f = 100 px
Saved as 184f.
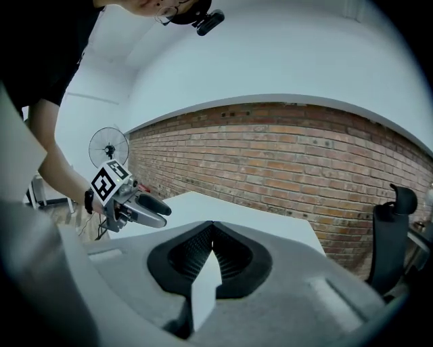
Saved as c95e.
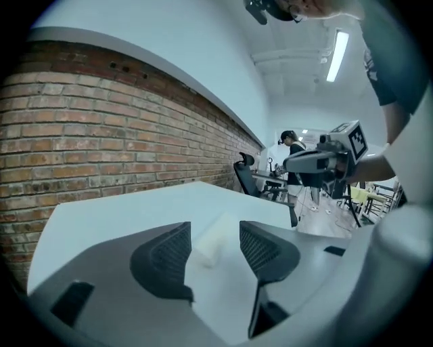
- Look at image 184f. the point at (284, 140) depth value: 56 cm.
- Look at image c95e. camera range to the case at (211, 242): 22 cm.
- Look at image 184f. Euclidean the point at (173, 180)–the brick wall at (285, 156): 108 cm.
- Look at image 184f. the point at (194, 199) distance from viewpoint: 77 cm.
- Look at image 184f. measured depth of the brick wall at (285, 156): 56 cm.
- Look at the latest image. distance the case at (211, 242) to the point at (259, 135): 200 cm.
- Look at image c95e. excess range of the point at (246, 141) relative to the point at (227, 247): 143 cm.
